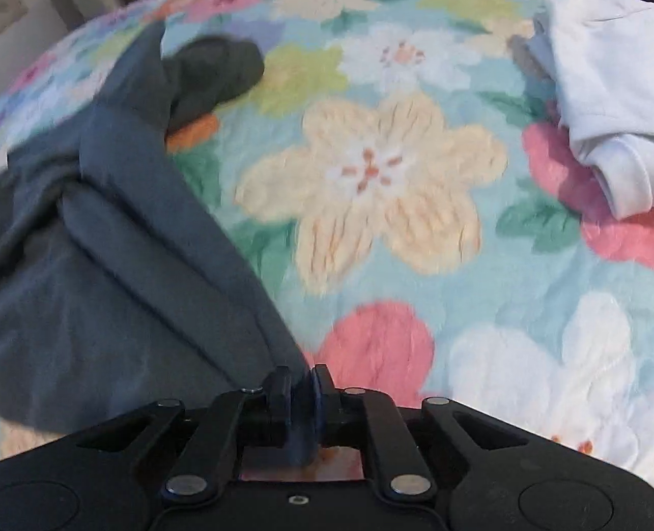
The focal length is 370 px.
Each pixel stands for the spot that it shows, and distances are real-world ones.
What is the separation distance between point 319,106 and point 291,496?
0.934 feet

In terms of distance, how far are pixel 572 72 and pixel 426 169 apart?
0.157 m

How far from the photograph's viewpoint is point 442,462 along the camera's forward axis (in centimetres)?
7.1

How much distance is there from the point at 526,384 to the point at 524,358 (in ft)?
0.042

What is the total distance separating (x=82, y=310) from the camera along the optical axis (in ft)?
0.625

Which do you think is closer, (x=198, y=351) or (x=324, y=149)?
(x=198, y=351)

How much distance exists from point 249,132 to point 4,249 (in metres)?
0.217

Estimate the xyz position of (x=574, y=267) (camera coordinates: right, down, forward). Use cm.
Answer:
(13.9, -0.1, 18.0)

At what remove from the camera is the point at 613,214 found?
0.632ft

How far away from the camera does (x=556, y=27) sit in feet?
0.767

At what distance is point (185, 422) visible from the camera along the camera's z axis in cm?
8.0

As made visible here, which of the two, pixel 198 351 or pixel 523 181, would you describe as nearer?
pixel 198 351

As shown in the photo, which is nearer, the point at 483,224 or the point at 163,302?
the point at 163,302

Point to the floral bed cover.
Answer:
(403, 180)

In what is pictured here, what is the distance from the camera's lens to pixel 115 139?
0.221m

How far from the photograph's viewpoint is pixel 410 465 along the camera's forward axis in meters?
0.061

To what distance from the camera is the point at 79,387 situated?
168mm

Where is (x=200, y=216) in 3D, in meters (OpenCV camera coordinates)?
(-0.068, -0.027, 0.197)
